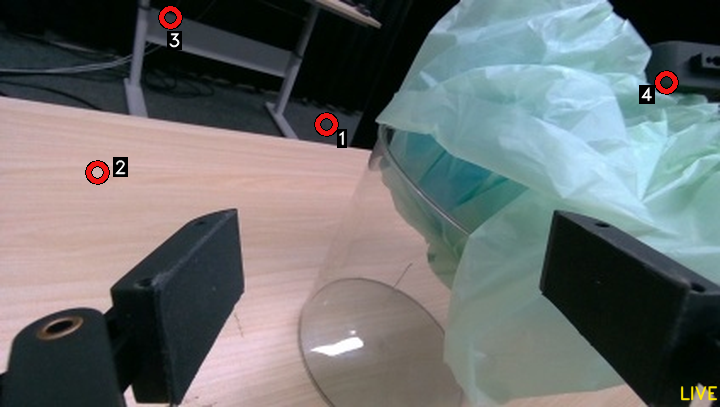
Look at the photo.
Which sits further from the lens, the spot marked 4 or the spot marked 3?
The spot marked 3.
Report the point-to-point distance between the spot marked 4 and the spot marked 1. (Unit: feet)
They're about 8.0 ft apart.
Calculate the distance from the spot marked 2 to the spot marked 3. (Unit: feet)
Estimated: 5.7 ft.
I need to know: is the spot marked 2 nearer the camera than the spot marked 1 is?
yep
